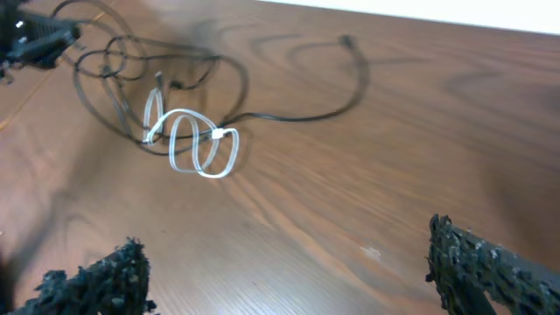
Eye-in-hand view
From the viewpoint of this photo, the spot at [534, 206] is 253 mm away.
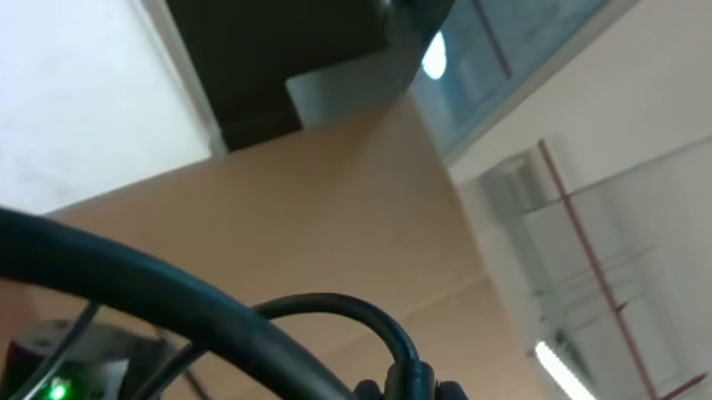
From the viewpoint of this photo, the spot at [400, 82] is 1055 mm away.
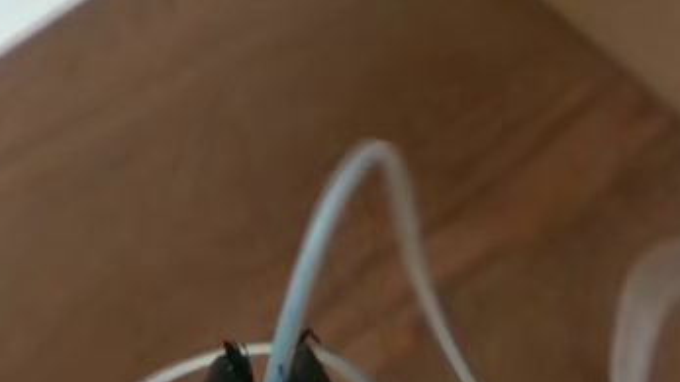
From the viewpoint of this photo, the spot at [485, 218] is 351 mm away.
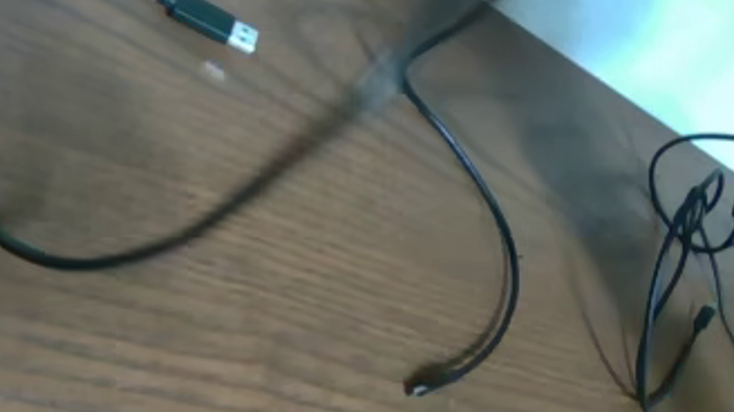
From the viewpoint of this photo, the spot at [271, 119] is 356 mm away.
